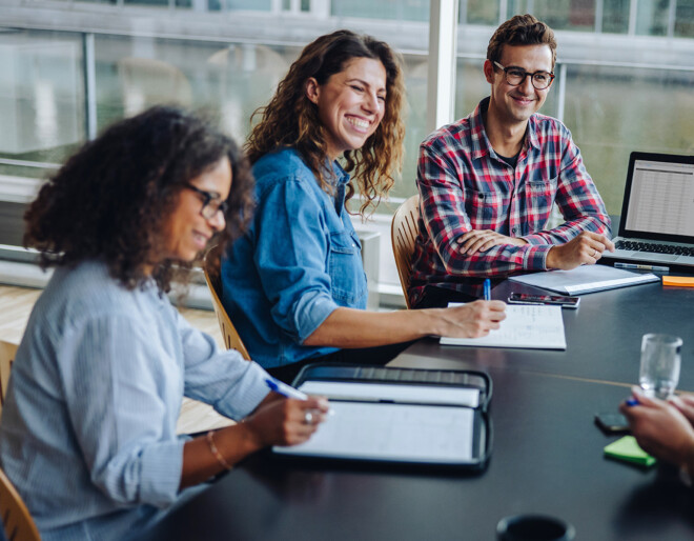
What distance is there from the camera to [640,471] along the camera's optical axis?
3.92 feet

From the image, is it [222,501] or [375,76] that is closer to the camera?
[222,501]

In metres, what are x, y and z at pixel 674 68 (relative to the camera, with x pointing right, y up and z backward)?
(1.46, 0.90, -3.69)

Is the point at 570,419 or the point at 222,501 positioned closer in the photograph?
the point at 222,501

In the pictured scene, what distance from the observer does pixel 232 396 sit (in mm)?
1478

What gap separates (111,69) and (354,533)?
3.90 metres

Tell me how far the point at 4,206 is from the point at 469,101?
2.76 m

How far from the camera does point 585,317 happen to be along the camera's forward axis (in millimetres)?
1962

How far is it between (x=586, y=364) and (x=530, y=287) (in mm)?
573

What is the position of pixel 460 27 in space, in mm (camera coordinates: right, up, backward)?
(530, 1135, -3883)

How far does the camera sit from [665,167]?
2.54 m

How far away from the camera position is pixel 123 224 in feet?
3.98

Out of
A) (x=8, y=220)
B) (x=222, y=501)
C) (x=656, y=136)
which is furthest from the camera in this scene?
(x=8, y=220)

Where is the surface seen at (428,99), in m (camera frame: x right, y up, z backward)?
(0.37, 0.78, -3.77)

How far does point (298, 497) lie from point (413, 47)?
10.4ft

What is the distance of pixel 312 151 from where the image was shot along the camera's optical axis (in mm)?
1970

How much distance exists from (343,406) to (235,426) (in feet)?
0.63

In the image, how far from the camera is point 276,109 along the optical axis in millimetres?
2025

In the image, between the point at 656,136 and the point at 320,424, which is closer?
the point at 320,424

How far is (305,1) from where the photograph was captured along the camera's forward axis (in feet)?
13.3

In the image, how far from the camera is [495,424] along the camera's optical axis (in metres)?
1.34

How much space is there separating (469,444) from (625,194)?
1.62 metres

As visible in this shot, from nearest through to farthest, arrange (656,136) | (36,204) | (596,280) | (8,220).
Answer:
(36,204)
(596,280)
(656,136)
(8,220)
